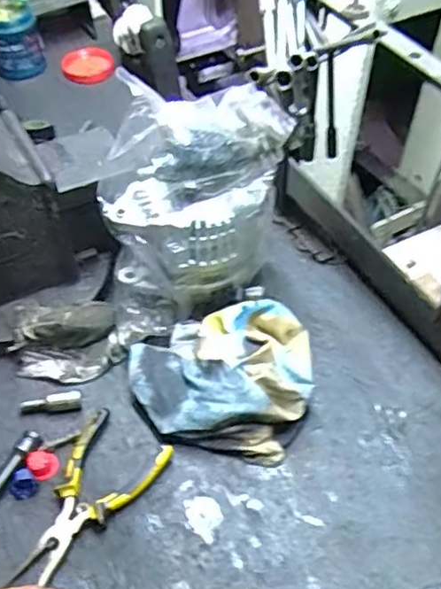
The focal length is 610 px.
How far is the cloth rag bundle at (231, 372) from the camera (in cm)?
68.4
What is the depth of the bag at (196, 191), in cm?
66.1
